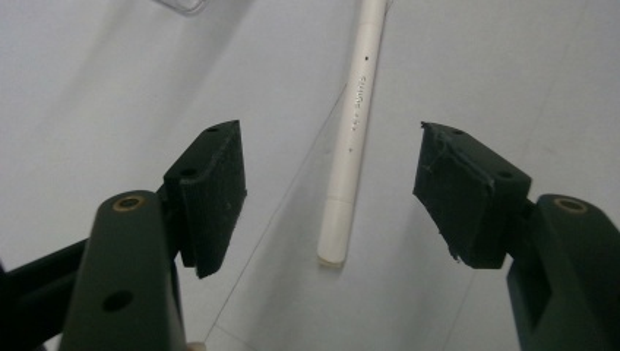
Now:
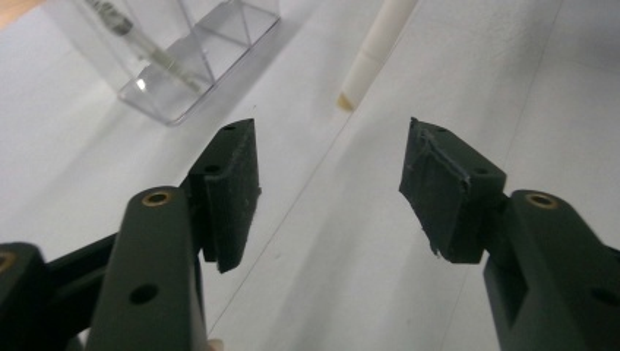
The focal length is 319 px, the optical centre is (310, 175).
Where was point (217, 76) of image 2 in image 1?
out of view
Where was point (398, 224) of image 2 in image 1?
[450, 113]
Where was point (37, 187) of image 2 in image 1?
[53, 91]
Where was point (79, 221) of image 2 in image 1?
[110, 125]
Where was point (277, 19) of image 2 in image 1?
out of view
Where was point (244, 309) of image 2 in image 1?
[299, 202]
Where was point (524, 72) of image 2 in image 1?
out of view
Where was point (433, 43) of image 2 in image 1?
out of view
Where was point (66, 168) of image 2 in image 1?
[79, 69]
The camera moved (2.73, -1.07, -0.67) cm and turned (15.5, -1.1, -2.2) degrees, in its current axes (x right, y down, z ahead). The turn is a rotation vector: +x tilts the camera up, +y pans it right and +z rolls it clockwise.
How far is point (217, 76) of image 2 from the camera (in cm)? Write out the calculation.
In image 1: out of view, so can't triangulate
Depth by eye ≈ 22.1 cm
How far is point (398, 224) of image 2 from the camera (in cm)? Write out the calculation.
In image 1: (450, 113)
Lens distortion: small
Without the rotation = (450, 113) rotated by (-15.5, 1.1, 2.2) degrees = (456, 205)
Parallax in x = 456 - 398 = 58 px
Pixels from centre = 456 - 310 = 146 px
Depth = (focal length · move right - pixels from centre · move ahead) / parallax = (319 · 2.73 - 146 · (-0.67)) / 58 = (870.87 - (-97.82)) / 58 = 968.69 / 58 = 16.7 cm
